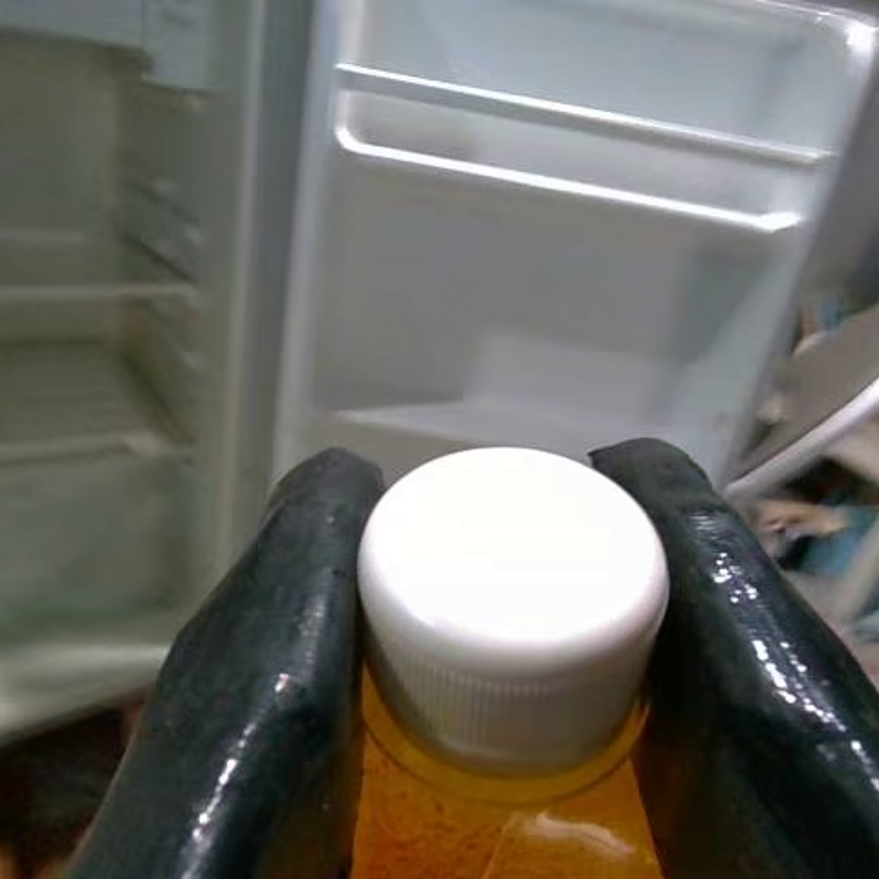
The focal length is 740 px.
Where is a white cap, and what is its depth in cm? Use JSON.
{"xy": [513, 568], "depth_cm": 6.4}
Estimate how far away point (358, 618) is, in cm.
6.7
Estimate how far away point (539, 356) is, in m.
0.632
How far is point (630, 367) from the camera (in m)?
0.634
